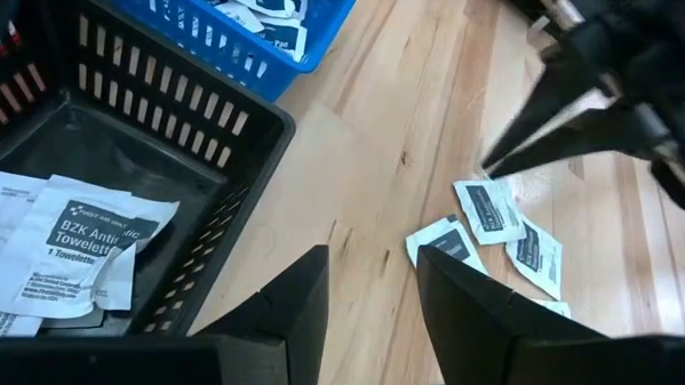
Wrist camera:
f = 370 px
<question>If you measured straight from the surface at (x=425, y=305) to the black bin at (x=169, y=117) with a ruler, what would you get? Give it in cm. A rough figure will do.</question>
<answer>Approximately 14 centimetres.</answer>
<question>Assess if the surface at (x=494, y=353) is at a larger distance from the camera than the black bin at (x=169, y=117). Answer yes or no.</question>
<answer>No.</answer>
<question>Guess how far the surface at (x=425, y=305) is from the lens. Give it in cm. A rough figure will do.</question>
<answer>Approximately 10 centimetres.</answer>
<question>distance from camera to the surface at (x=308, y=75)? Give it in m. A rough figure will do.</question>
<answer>Approximately 0.25 metres.</answer>
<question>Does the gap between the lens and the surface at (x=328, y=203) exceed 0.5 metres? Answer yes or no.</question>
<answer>No.</answer>
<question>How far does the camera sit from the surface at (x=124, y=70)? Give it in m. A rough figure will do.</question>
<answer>Approximately 0.15 metres.</answer>
